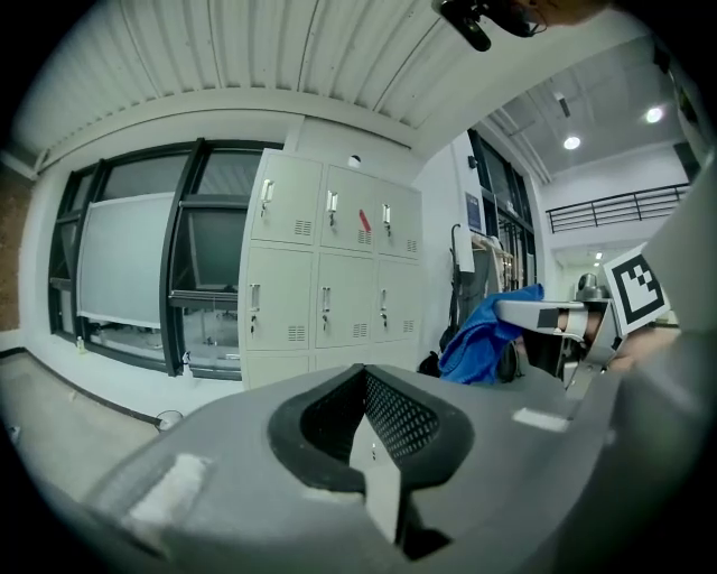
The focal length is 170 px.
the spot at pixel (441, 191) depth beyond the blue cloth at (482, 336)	54.8 inches
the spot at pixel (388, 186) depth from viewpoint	32.9 inches
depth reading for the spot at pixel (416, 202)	35.9 inches
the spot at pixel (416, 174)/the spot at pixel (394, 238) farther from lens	the spot at pixel (416, 174)
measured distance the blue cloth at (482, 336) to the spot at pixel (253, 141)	83.7 inches
